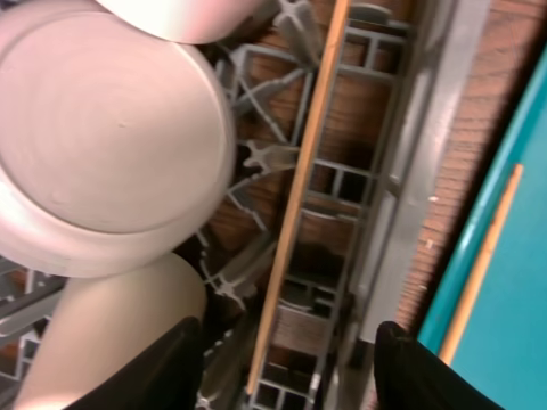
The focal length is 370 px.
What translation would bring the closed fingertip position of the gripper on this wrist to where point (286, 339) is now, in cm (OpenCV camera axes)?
(0.5, 5.5, 14.8)

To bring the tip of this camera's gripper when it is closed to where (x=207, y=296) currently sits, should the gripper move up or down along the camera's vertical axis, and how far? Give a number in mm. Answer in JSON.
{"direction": "down", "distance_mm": 23}

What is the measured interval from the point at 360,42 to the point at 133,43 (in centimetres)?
11.7

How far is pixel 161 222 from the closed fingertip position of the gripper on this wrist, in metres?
0.071

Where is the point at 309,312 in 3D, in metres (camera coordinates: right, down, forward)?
(0.022, 0.064, 0.220)

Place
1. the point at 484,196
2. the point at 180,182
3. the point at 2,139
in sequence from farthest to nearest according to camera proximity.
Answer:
the point at 484,196 > the point at 180,182 > the point at 2,139

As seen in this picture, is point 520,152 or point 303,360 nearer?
point 520,152

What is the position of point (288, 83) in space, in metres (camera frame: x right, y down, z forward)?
(0.009, -0.067, 0.205)

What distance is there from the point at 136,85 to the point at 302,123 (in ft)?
0.318

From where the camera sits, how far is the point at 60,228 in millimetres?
124

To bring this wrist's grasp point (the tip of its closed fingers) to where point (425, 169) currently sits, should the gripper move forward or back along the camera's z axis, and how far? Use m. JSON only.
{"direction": "forward", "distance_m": 0.021}

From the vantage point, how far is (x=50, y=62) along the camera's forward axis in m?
0.124

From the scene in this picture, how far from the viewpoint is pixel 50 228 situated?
0.123 metres

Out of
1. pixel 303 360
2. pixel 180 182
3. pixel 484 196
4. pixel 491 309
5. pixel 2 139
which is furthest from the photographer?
pixel 303 360

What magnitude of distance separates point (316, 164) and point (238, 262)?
80 millimetres

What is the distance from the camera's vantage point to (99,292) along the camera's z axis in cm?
16.8

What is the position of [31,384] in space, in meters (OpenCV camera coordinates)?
(-0.092, 0.068, 0.144)

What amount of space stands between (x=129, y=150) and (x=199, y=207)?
0.113 feet

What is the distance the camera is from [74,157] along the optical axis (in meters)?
0.127

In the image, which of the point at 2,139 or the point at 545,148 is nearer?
the point at 2,139

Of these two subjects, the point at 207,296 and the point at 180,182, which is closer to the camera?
the point at 180,182

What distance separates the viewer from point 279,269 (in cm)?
19.8

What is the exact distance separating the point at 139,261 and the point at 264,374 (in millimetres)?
137

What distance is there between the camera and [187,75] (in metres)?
0.151

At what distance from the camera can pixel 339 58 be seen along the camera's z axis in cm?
19.5

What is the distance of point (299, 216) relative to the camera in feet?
0.712

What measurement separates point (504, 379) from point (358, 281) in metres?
0.145
